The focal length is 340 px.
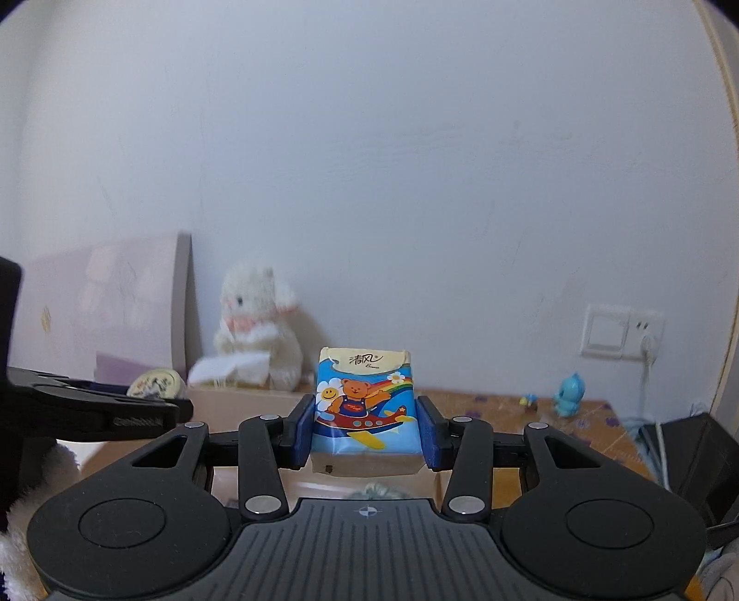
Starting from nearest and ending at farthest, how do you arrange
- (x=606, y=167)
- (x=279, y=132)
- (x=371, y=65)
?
(x=606, y=167) → (x=371, y=65) → (x=279, y=132)

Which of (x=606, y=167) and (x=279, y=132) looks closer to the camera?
(x=606, y=167)

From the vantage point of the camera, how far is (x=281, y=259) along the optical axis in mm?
623

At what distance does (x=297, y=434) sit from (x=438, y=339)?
1.661 ft

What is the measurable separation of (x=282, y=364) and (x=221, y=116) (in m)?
0.526

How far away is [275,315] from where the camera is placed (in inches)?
22.07

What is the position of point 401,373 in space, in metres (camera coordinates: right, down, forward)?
(0.014, 0.020, 0.142)

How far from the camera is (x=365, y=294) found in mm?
599

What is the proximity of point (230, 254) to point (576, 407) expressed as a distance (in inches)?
27.53

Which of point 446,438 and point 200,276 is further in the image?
point 200,276

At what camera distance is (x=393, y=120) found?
19.84 inches

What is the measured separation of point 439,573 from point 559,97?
640mm

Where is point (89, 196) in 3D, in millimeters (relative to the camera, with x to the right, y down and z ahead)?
(-842, -392, 738)

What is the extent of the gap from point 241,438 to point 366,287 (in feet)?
1.708

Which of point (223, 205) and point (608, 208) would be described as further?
point (223, 205)

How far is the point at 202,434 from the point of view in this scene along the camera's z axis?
0.277ft

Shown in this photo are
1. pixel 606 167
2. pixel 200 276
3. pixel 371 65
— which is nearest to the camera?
pixel 606 167

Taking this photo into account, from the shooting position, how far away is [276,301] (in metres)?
0.552

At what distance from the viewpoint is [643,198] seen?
1.374 ft

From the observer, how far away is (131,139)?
65.0cm

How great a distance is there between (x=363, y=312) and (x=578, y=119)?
20.37 inches

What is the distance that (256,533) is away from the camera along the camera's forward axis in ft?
0.159

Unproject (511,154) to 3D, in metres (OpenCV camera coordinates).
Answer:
(0.233, -0.275, 0.470)
